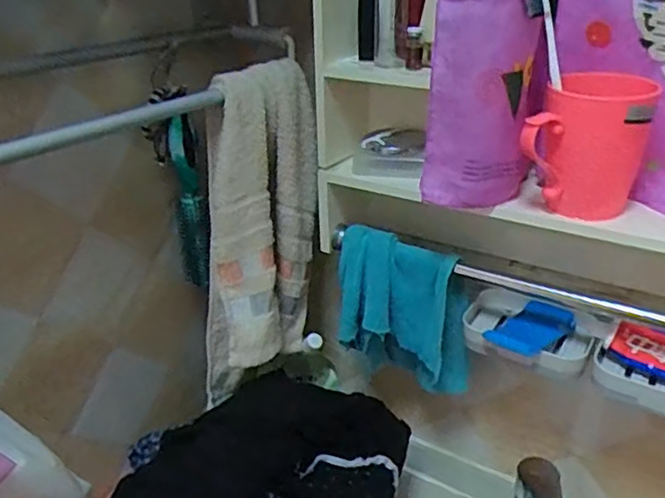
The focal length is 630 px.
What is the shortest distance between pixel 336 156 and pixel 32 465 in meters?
0.403

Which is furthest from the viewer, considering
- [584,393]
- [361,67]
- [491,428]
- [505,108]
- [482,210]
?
[491,428]

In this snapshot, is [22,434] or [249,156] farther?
[249,156]

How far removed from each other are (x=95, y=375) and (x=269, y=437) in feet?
0.685

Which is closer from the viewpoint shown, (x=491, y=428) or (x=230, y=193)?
(x=230, y=193)

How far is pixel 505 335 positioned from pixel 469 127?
0.220m

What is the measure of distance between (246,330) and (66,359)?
0.195 meters

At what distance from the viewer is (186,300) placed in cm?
74.8

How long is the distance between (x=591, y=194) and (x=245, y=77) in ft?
1.084

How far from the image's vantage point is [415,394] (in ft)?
2.774

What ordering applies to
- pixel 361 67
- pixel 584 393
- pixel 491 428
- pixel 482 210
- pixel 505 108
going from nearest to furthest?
1. pixel 505 108
2. pixel 482 210
3. pixel 361 67
4. pixel 584 393
5. pixel 491 428

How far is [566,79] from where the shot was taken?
52.9cm

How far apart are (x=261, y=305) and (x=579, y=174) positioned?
1.085ft

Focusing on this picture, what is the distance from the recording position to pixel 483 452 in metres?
0.830

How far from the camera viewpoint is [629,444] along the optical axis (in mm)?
734

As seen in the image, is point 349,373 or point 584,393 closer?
point 584,393

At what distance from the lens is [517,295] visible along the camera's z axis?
701 millimetres

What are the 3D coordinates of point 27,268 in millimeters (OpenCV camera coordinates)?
(-302, 20, 621)

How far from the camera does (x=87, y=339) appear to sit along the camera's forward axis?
67.8 centimetres

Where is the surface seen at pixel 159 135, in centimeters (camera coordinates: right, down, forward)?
(-18.0, -11.8, 65.1)

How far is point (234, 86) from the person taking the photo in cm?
58.4

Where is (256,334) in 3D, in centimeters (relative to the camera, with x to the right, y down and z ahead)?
(-8.0, 9.0, 65.8)

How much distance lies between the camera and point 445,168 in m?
0.560
